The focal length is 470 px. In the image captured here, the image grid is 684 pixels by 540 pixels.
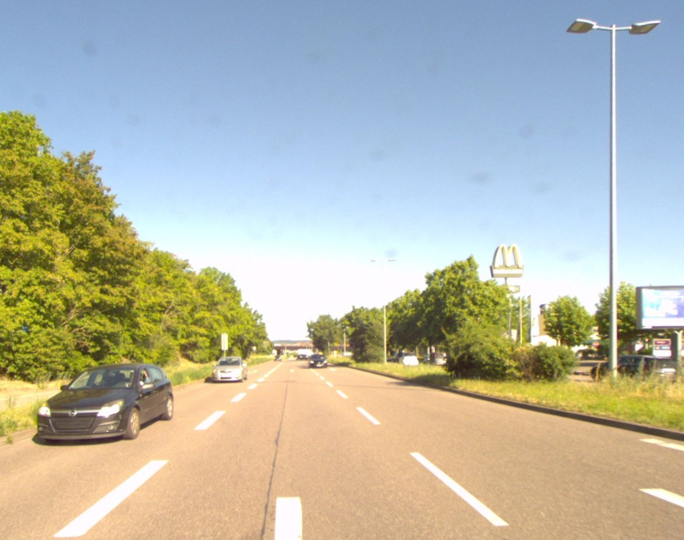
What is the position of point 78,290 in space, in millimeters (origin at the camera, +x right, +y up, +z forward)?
(-11776, -833, 19092)

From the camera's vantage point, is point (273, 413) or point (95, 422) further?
point (273, 413)

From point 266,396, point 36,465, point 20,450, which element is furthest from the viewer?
point 266,396

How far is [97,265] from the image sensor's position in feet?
75.4

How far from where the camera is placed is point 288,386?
883 inches

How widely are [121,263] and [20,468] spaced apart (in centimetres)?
1875

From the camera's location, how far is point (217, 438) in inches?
351

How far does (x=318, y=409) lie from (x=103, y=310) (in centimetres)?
1914

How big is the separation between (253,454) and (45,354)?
551 inches

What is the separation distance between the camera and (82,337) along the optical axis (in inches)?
873

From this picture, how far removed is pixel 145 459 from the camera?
699 centimetres

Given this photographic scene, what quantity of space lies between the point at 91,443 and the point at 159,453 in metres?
1.20

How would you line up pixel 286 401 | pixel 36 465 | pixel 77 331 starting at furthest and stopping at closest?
1. pixel 77 331
2. pixel 286 401
3. pixel 36 465

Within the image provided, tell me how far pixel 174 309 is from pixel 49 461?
38090 mm

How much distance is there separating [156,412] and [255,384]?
49.7 ft

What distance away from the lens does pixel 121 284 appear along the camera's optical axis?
79.1 ft

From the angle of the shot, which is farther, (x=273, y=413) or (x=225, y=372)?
(x=225, y=372)

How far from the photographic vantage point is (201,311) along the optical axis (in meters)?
52.6

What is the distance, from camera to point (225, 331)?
5264cm

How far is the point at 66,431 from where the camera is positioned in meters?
7.30

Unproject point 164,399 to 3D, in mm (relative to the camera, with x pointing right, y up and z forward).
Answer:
(-4348, -2966, 10154)

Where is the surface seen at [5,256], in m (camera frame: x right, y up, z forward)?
(-13.77, 0.62, 17.50)

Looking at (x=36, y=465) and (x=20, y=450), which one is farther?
(x=20, y=450)
